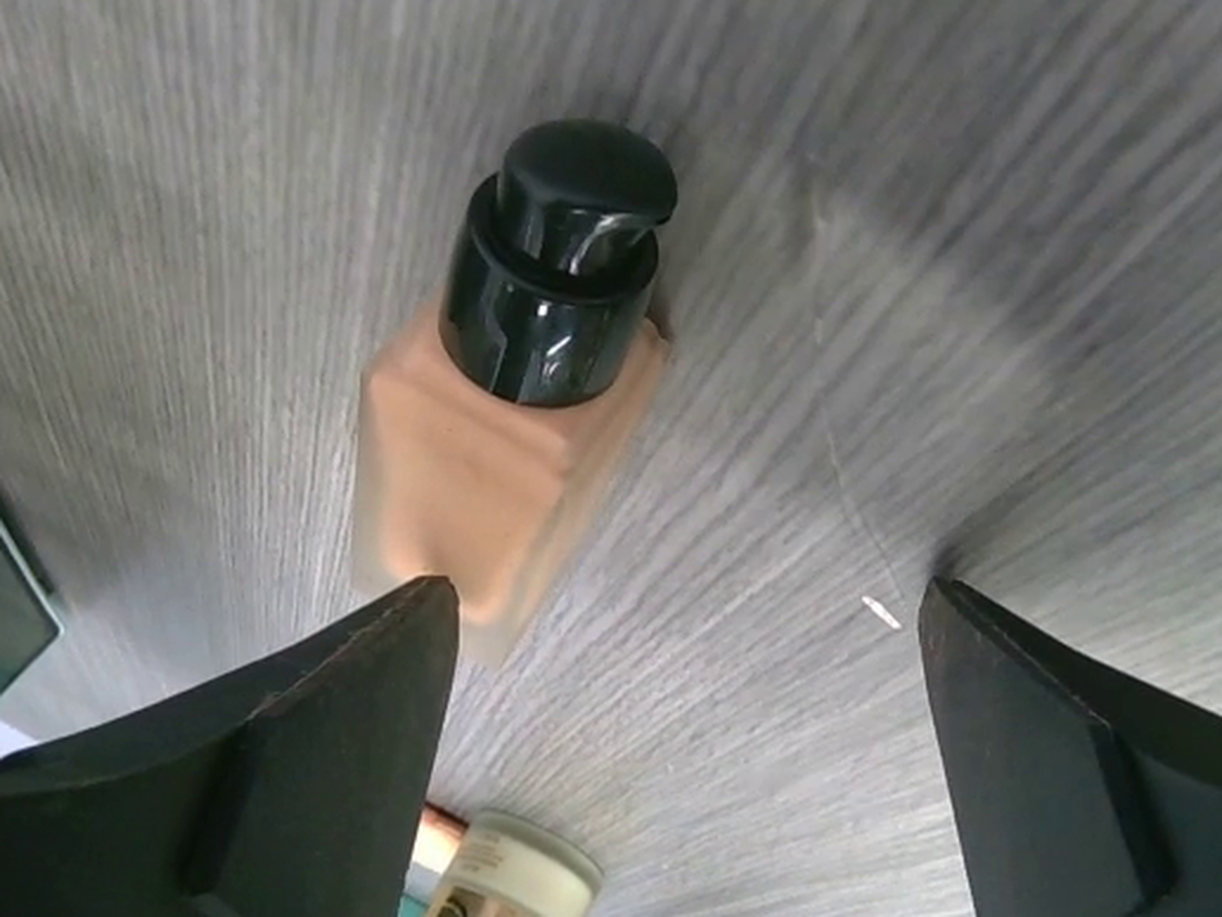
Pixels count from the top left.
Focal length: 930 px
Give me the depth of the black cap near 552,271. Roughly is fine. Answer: 11 cm.
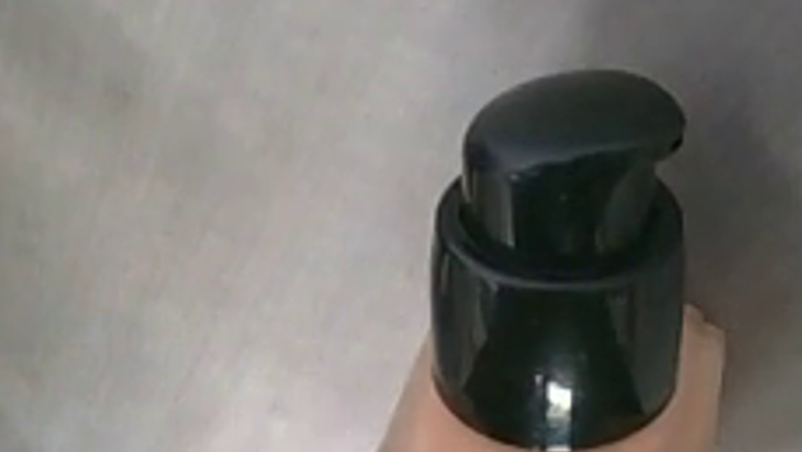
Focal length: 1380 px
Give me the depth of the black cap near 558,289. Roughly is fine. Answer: 12 cm.
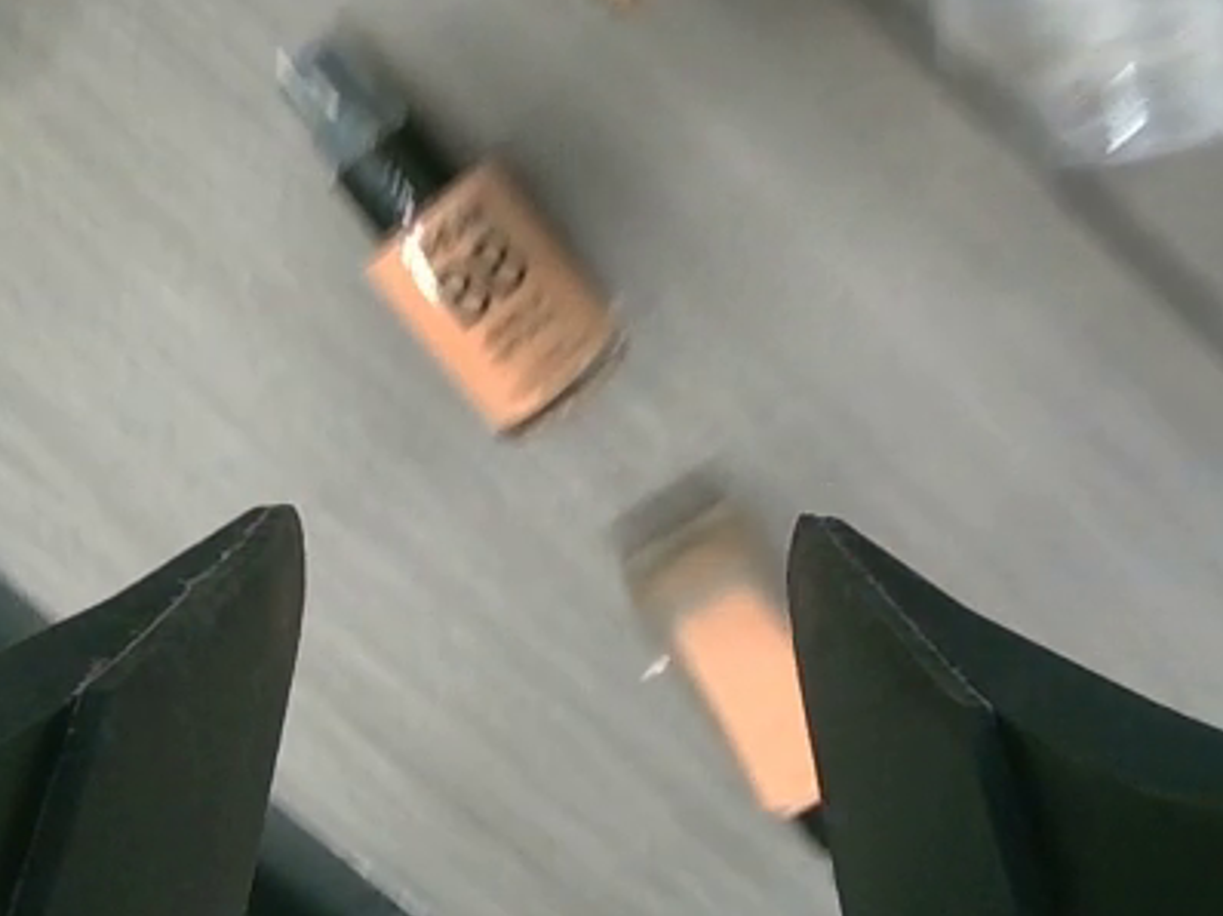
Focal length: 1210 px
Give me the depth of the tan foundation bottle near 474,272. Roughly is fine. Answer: 25 cm.
